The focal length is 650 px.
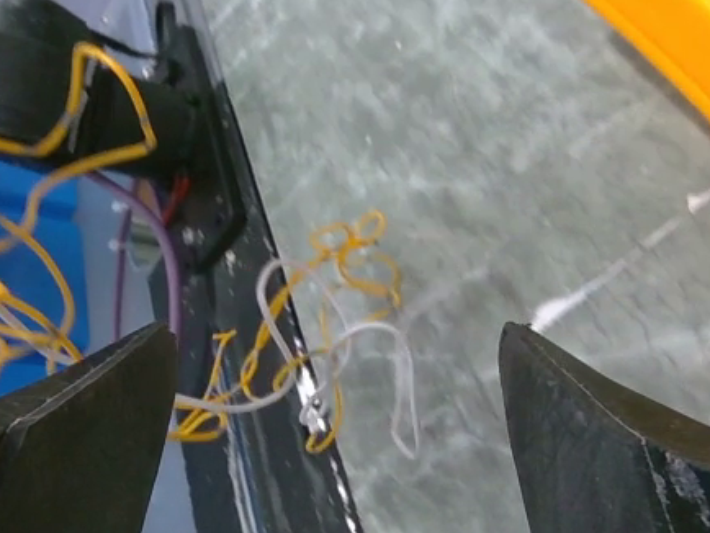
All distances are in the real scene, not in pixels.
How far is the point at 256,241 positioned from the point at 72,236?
0.30 metres

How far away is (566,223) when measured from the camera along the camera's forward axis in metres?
0.21

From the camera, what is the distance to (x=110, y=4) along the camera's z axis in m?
0.64

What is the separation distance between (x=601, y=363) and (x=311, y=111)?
20.5cm

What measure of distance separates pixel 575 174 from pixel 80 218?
1.632ft

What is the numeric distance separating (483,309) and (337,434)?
9.1cm

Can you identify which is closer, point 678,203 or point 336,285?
point 678,203

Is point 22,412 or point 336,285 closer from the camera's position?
point 22,412

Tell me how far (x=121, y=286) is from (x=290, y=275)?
0.21 m

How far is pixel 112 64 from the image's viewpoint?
37.3 cm

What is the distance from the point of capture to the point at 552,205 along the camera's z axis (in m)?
0.21

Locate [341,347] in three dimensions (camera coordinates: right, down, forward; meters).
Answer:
(-0.006, 0.036, 0.284)

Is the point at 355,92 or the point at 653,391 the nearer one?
the point at 653,391

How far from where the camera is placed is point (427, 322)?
247 mm

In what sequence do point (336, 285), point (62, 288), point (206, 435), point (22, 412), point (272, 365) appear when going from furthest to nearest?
point (62, 288) > point (206, 435) > point (272, 365) > point (336, 285) > point (22, 412)

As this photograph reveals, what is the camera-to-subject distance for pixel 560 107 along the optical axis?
0.22m

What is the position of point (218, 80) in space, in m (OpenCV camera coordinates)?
(-0.091, -0.123, 0.426)

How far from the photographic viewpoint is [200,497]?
0.34 m

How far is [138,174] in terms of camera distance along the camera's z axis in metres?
0.40

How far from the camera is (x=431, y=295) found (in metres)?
0.25

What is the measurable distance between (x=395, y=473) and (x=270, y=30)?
0.27 meters

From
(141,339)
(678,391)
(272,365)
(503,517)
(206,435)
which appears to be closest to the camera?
(141,339)

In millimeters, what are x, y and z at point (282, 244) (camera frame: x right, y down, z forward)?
(-38, -11, 335)
